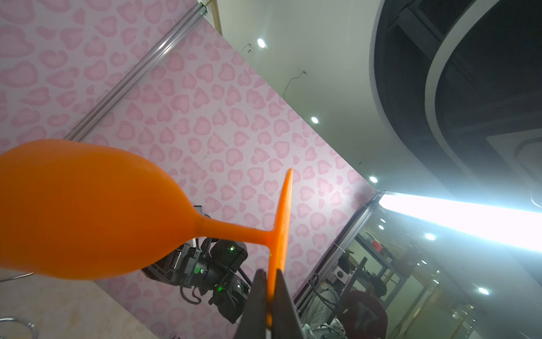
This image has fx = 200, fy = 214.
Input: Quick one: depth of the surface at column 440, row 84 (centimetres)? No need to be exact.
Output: 157 centimetres or so.
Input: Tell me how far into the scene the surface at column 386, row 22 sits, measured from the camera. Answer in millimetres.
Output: The depth is 1697 millimetres.
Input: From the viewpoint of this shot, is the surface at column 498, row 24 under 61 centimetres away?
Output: No.
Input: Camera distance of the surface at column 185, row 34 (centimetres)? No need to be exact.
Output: About 78 centimetres from the camera.
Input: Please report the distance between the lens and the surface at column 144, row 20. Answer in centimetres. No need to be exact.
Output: Estimated at 64 centimetres.
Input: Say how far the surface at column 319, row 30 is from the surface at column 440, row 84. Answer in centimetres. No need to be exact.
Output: Around 111 centimetres, point to point.
